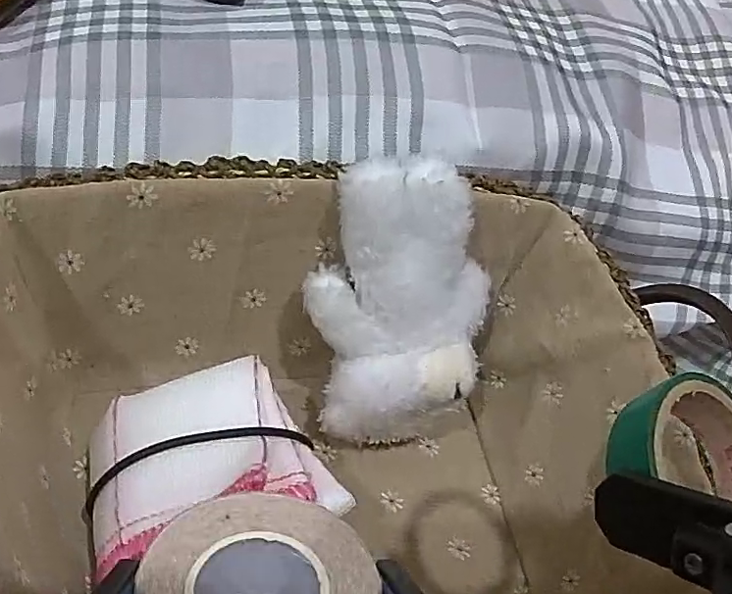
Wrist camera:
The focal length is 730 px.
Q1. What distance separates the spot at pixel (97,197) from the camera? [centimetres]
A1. 22.4

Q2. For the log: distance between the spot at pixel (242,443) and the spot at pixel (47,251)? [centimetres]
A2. 9.1

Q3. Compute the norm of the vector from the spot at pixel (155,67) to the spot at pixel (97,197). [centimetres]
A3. 5.4

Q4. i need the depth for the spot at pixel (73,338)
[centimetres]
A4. 24.9

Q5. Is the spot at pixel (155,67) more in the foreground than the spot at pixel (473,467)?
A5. Yes.

